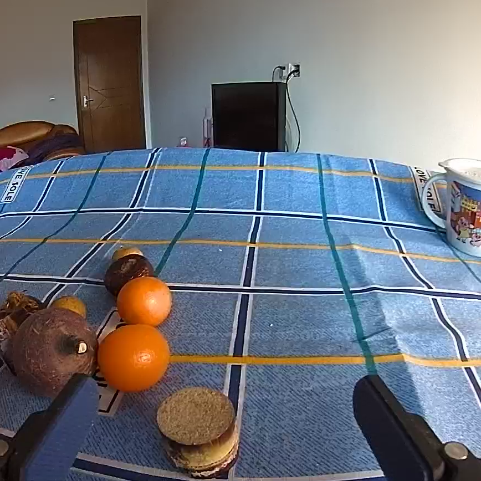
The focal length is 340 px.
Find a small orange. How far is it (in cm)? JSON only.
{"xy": [144, 299], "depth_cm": 21.1}
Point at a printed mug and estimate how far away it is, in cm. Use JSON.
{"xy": [474, 219], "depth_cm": 29.7}
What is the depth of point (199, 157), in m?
0.446
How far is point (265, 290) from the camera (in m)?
0.260
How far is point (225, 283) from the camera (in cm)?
27.1
